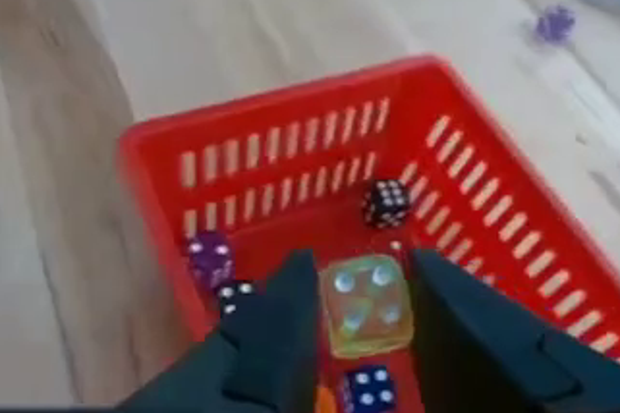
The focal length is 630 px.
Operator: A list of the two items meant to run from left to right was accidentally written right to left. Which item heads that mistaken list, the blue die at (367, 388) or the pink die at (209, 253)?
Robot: the blue die
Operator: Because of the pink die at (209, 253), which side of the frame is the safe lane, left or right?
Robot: right
